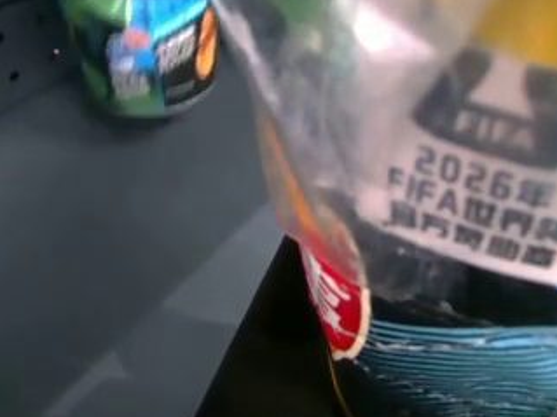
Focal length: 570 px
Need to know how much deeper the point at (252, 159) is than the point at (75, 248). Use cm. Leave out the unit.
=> 4.7
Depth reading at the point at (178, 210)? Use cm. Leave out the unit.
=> 30.3
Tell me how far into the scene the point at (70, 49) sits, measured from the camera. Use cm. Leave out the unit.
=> 36.0
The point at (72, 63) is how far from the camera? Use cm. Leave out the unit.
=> 36.6
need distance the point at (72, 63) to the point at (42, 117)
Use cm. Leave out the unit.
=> 4.5
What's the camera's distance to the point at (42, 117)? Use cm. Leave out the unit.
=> 34.0
